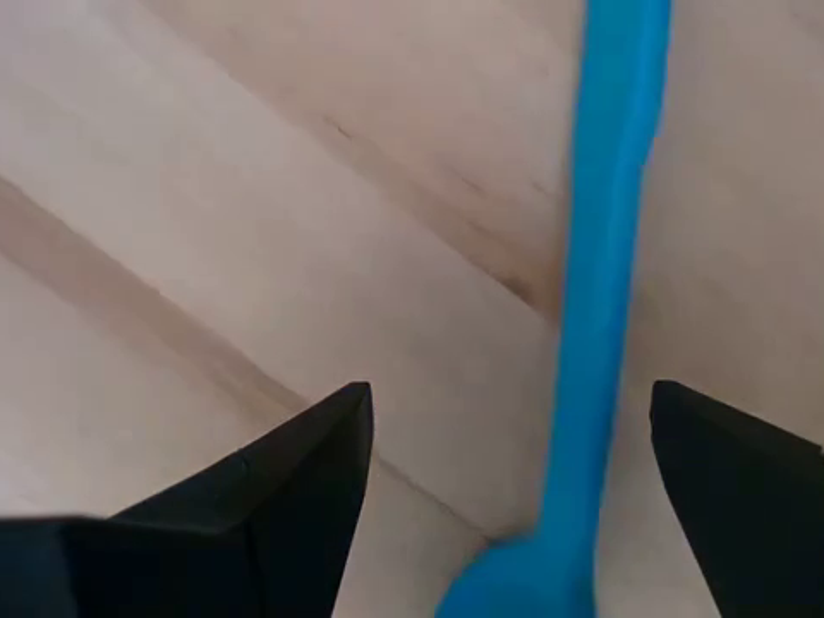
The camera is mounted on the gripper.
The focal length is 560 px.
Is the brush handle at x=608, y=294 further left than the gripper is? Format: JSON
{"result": false}

